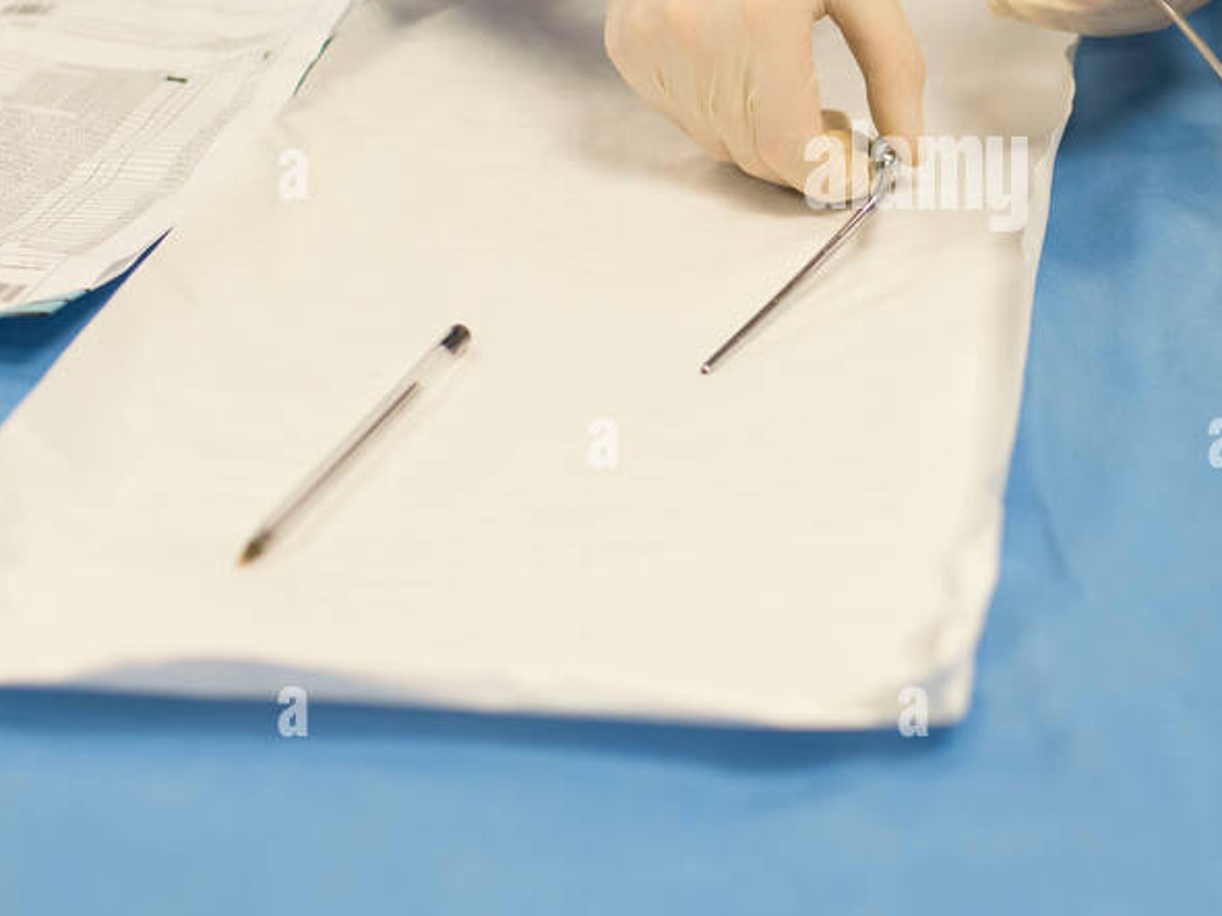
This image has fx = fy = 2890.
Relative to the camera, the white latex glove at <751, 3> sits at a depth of 1012 mm.
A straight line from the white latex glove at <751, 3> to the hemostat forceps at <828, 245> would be 91 mm long.
